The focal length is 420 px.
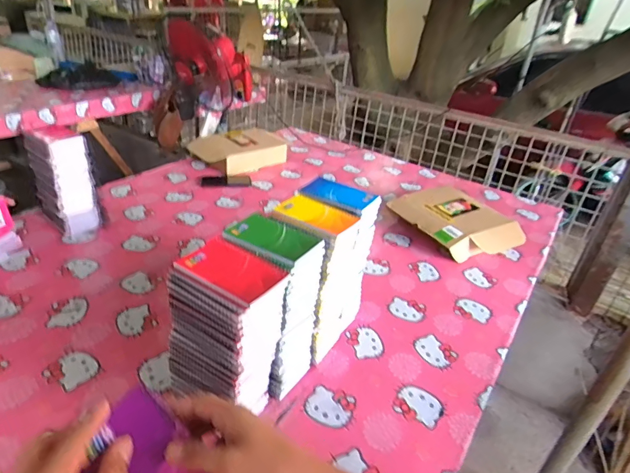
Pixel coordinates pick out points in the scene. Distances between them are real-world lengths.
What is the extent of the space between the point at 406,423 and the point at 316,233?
36.5 centimetres

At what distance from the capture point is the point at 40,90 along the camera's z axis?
2.400 metres

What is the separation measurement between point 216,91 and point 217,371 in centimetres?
198.5

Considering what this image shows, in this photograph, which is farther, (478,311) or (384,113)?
(384,113)

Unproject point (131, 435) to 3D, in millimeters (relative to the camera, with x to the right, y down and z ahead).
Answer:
(-157, 170, 358)

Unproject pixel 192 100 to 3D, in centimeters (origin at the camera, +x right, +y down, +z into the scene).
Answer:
(-70.1, -77.6, 239.5)

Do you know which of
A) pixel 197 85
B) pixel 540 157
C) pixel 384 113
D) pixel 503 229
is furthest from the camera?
pixel 197 85

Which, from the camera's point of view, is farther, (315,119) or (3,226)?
(315,119)

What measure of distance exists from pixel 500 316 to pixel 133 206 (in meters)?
1.069

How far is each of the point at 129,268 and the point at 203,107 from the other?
5.170 feet

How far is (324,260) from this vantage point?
26.07 inches

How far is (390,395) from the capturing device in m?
0.760

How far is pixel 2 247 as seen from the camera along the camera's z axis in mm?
1012

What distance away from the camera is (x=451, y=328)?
3.040 feet

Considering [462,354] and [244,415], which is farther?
[462,354]

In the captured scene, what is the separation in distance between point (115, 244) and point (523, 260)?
1.155 metres

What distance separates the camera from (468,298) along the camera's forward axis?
1.044 meters

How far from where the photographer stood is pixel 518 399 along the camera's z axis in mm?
2055

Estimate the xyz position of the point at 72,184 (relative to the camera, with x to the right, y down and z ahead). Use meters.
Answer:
(-0.617, -0.133, 1.063)

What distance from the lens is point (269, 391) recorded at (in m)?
0.715

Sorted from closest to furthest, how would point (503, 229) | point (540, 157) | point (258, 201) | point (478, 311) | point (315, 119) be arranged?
point (478, 311) → point (503, 229) → point (258, 201) → point (540, 157) → point (315, 119)

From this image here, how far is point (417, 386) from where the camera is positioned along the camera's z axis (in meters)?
0.782

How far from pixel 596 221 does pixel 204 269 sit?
180.1 cm
